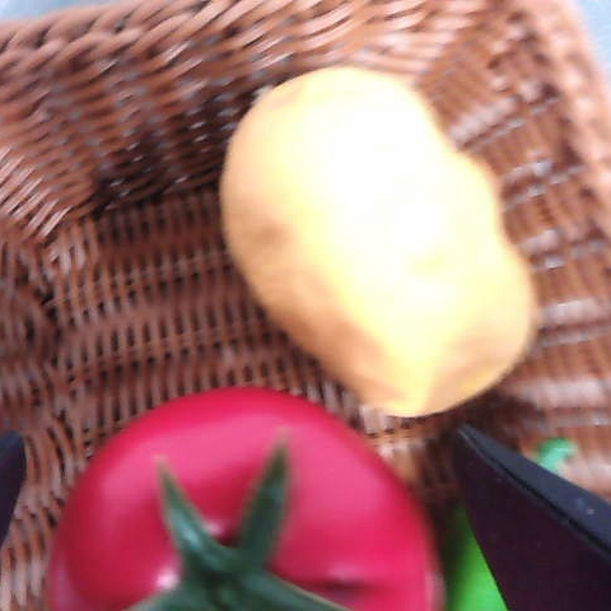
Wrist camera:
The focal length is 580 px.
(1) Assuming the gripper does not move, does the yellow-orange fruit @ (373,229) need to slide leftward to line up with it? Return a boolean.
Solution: True
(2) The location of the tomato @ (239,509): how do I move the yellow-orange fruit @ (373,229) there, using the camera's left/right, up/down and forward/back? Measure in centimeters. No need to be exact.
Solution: left: 3; down: 6; back: 2
